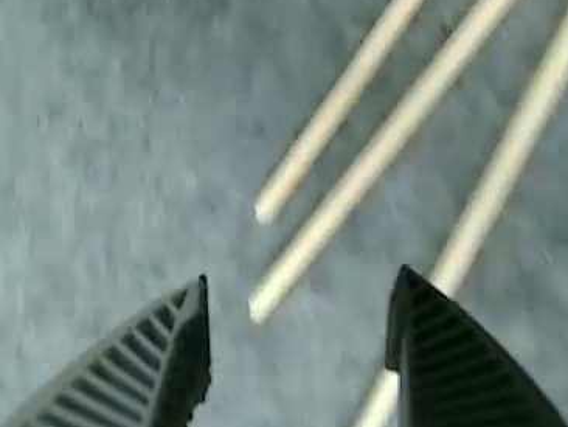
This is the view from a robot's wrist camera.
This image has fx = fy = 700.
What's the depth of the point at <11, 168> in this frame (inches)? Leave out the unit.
10.4
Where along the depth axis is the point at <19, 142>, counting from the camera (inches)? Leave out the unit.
10.3
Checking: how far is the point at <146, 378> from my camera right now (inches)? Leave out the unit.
4.0
